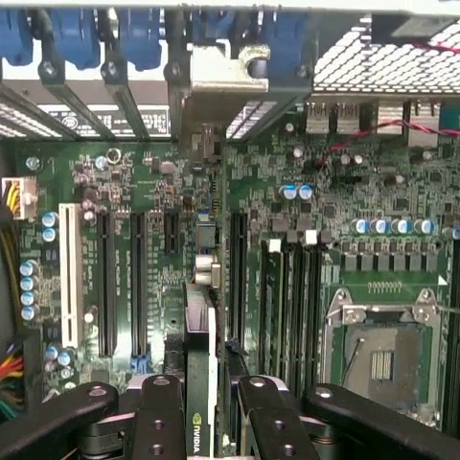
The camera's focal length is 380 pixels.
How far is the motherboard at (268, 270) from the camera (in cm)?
24.1
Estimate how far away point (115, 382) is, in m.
0.240
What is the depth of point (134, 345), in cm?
23.7
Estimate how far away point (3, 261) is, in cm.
22.7
